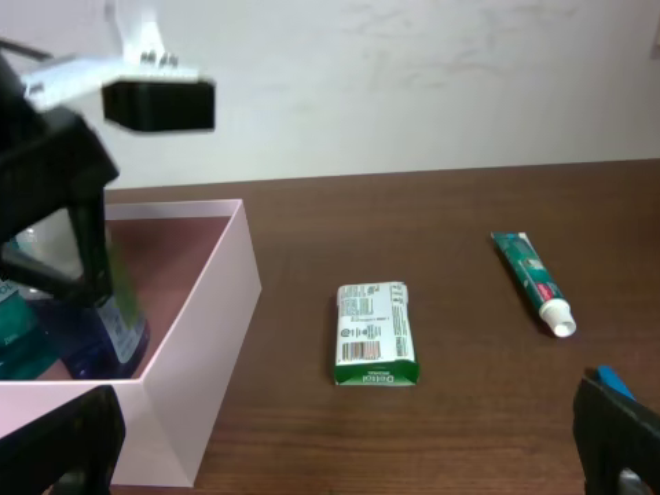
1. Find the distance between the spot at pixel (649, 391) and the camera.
about 28.3 cm
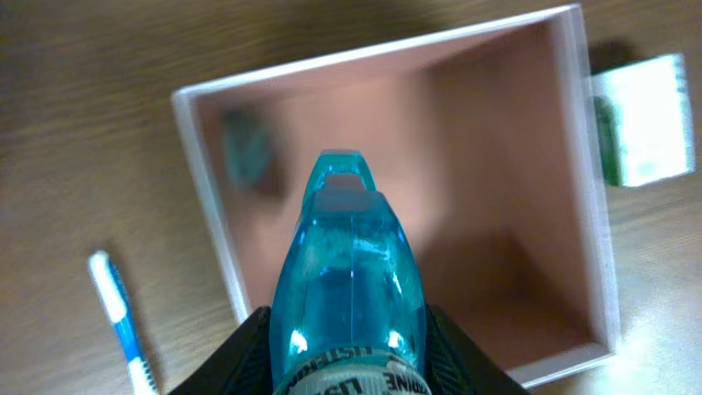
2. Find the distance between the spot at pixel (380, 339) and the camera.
about 7.3 cm
